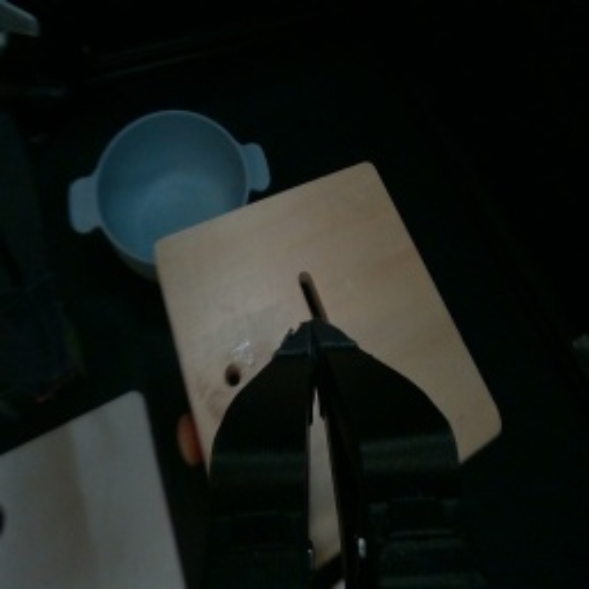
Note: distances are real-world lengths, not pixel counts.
Pixel 348,366 and pixel 295,417 are 1 inch apart.
Along the camera's viewing axis, pixel 304,449 is 3 inches out.
The distance from the camera to pixel 293,521 is 3 inches.
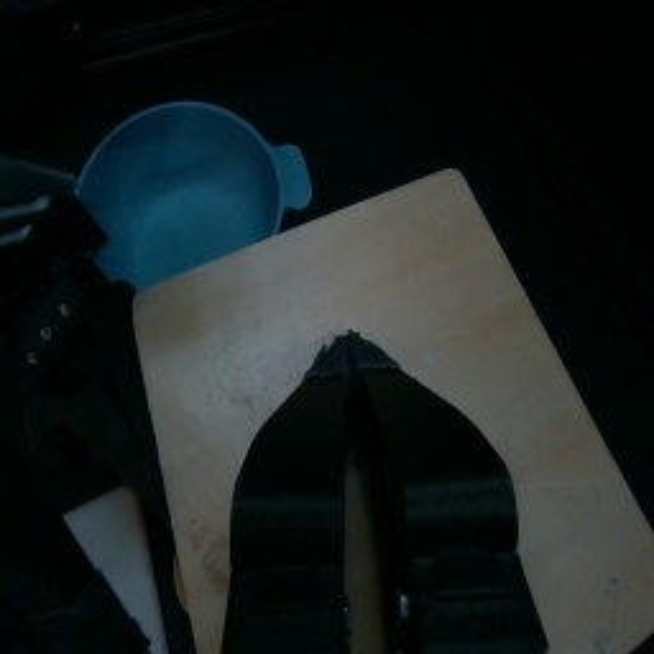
Along the camera's viewing axis, pixel 259,522 is 3 inches out.
The distance from the camera to pixel 243,542 is 3 inches.
